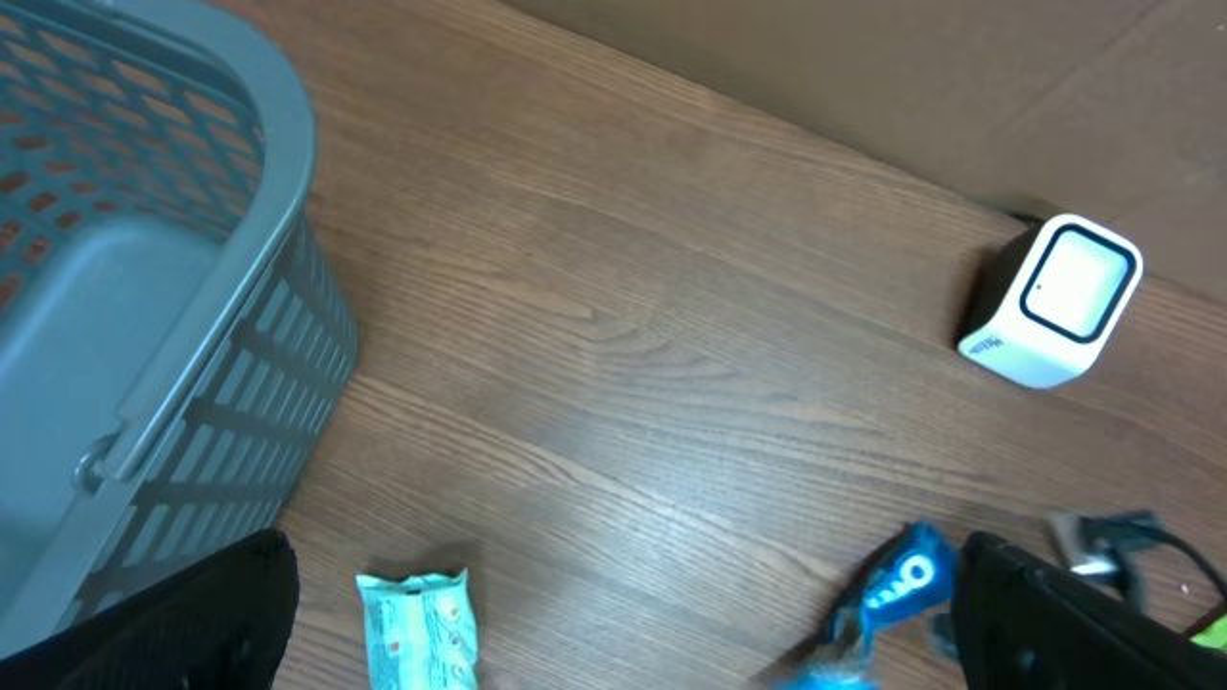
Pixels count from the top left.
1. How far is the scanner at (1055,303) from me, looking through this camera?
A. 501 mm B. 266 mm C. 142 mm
A.
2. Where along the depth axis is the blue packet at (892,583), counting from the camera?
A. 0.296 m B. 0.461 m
B.
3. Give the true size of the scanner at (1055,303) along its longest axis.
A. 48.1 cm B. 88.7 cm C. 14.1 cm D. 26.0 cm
C.
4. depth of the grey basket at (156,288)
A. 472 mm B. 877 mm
A.
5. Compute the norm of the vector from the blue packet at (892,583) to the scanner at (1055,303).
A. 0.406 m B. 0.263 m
B.
